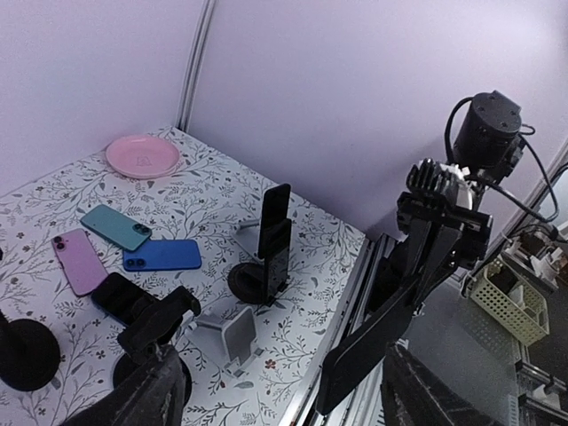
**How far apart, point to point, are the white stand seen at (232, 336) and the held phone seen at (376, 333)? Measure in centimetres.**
Around 23.5 centimetres.

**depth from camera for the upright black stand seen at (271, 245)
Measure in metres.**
Its depth is about 0.454 metres.

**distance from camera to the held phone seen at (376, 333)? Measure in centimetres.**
Roughly 19.9 centimetres.

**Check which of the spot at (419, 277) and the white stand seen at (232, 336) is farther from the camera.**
The white stand seen at (232, 336) sits farther back.

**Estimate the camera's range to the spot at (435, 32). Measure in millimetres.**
Around 549 millimetres.

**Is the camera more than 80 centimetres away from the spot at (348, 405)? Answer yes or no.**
No

